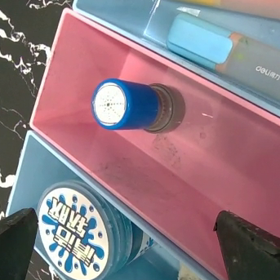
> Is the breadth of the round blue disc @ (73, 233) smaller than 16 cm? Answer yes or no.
Yes
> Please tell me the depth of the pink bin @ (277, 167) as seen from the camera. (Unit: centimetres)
18.9 cm
